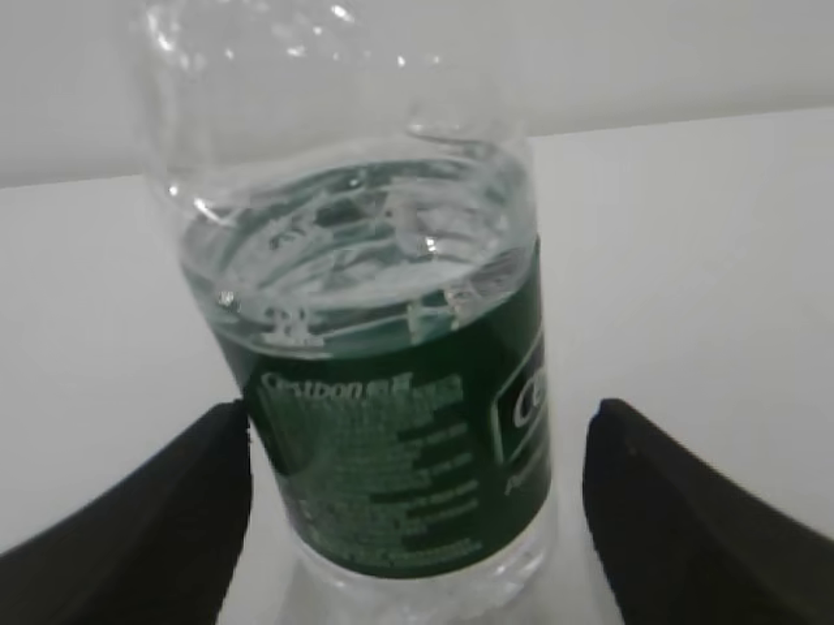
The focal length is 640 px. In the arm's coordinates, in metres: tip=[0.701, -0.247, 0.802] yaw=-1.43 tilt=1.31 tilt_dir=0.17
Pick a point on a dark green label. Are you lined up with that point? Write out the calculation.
Dark green label: pixel (409, 455)
Spot straight below the gripper: (437, 552)
Gap right in the picture ~ 0.001 m
Gap up in the picture ~ -0.016 m, after correcting for the viewing angle (in raw pixels, the point is above the landing spot)
Picture right, in the arm's axes = (cos(yaw), sin(yaw)) = (cos(-1.43), sin(-1.43)) = (0.140, -0.990)
Picture up, in the arm's axes = (-sin(yaw), cos(yaw)) = (0.990, 0.140)
Move = gap right * picture right + gap up * picture up = 0.001 * (0.140, -0.990) + (-0.016) * (0.990, 0.140) = (-0.016, -0.003) m
Target = tip + move = (0.701, -0.247) + (-0.016, -0.003) = (0.685, -0.250) m
Distance to move = sqrt((-0.016)**2 + (-0.003)**2) = 0.016 m
Lined up (within 0.02 m)? 0.016 < 0.02, so yes
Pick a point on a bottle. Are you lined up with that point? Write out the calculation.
Bottle: pixel (340, 169)
Spot straight below the gripper: (437, 552)
Gap right in the picture ~ -0.043 m
Gap up in the picture ~ 0.228 m
Picture right, in the arm's axes = (cos(yaw), sin(yaw)) = (cos(-1.43), sin(-1.43)) = (0.140, -0.990)
Picture up, in the arm's axes = (-sin(yaw), cos(yaw)) = (0.990, 0.140)
Move = gap right * picture right + gap up * picture up = -0.043 * (0.140, -0.990) + 0.228 * (0.990, 0.140) = (0.220, 0.074) m
Target = tip + move = (0.701, -0.247) + (0.220, 0.074) = (0.921, -0.173) m
Distance to move = sqrt(0.220**2 + 0.074**2) = 0.232 m
Lined up (within 0.02 m)? 0.232 >= 0.02, so no
